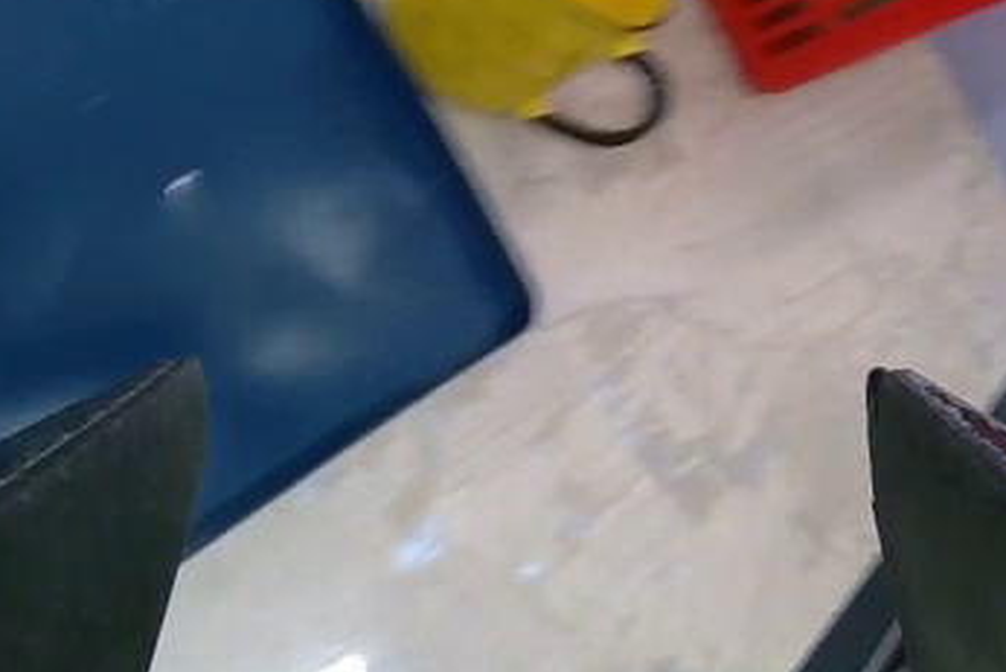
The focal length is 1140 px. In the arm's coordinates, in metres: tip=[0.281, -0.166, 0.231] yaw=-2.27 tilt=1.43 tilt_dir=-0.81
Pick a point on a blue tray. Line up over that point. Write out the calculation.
Blue tray: pixel (47, 94)
Where the gripper would land: (28, 631)
Gap right in the picture ≈ -0.033 m
Gap up in the picture ≈ 0.154 m
Picture right, in the arm's axes = (cos(yaw), sin(yaw)) = (cos(-2.27), sin(-2.27)) = (-0.644, -0.765)
Picture up, in the arm's axes = (-sin(yaw), cos(yaw)) = (0.765, -0.644)
Move = gap right · picture right + gap up · picture up = -0.033 · (-0.644, -0.765) + 0.154 · (0.765, -0.644) = (0.139, -0.074) m
Goal = tip + move = (0.281, -0.166) + (0.139, -0.074) = (0.420, -0.240) m
Distance to move = √(0.139² + (-0.074)²) = 0.157 m
Lined up to begin with (within 0.02 m)? 0.157 ≥ 0.02, so no
